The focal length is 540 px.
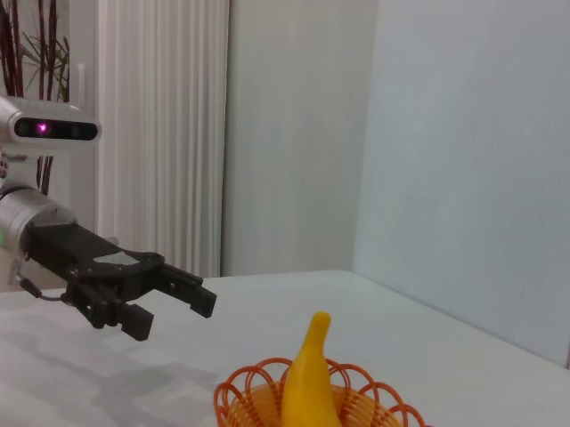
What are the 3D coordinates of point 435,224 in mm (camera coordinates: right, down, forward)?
(197, 13, 735)

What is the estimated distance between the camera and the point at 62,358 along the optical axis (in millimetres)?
498

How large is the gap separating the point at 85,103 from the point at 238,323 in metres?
1.297

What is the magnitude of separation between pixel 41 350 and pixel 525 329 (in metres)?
0.512

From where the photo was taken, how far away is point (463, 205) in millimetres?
690

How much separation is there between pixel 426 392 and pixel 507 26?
435mm

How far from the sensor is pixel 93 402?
0.424 m

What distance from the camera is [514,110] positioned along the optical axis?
2.059ft

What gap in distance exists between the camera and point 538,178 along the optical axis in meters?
0.603

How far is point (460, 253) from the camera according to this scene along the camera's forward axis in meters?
0.693

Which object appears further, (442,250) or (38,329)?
(442,250)

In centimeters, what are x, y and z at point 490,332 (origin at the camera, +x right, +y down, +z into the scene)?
(23.8, 14.0, 64.8)

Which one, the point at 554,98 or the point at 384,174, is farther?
the point at 384,174

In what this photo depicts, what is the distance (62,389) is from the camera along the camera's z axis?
0.443m

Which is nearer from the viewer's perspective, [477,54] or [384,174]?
[477,54]

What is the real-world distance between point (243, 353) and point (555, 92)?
0.431m

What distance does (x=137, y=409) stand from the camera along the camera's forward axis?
417 millimetres

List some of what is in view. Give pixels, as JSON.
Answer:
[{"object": "potted plant", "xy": [27, 53]}, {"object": "banana", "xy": [311, 378]}, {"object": "basket", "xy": [245, 395]}]
